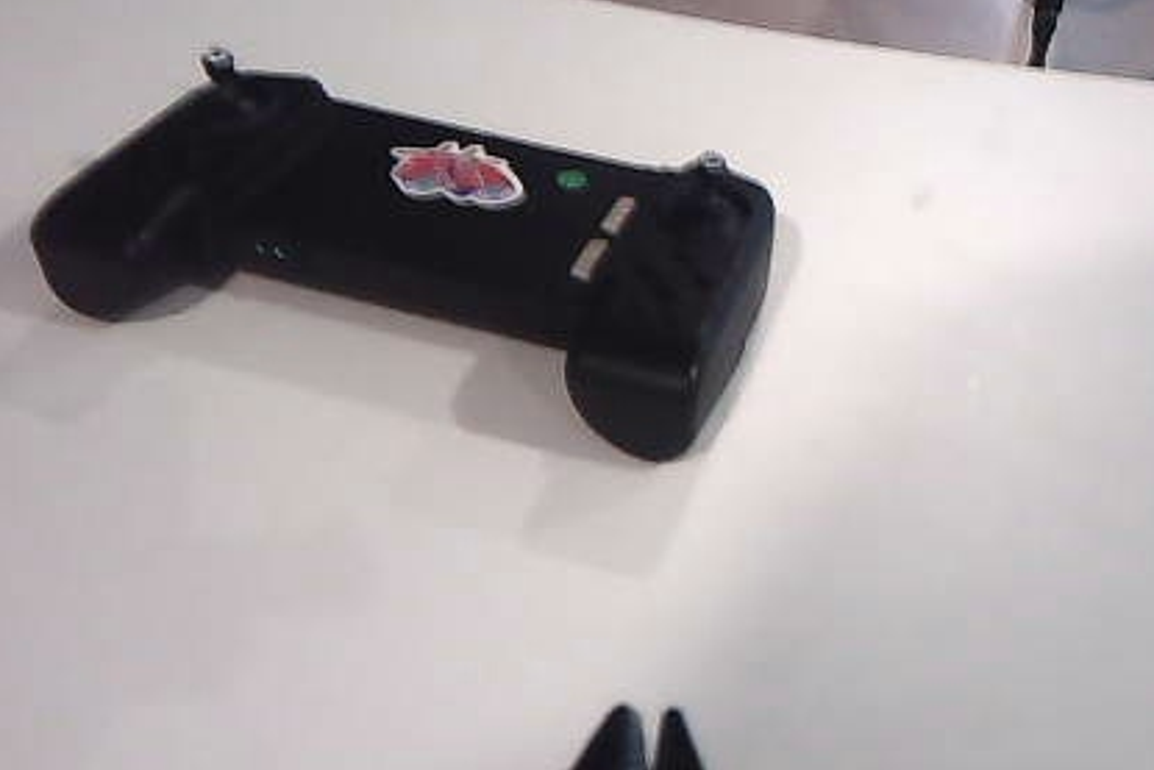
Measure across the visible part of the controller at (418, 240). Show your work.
True size ~ 21.5 cm
Endpoints: (100, 158), (752, 326)
Size in the image = sqrt((752 - 100)**2 + (326 - 158)**2) = 673 px
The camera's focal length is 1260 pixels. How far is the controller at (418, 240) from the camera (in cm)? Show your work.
Depth = focal length * true size / size in the image = 1260 * 21.5 / 673 = 40.3 cm
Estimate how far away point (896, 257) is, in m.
0.446
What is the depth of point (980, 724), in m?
0.304
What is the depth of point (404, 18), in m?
0.567
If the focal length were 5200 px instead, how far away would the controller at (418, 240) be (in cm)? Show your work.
Depth = focal length * true size / size in the image = 5200 * 21.5 / 673 = 166.1 cm
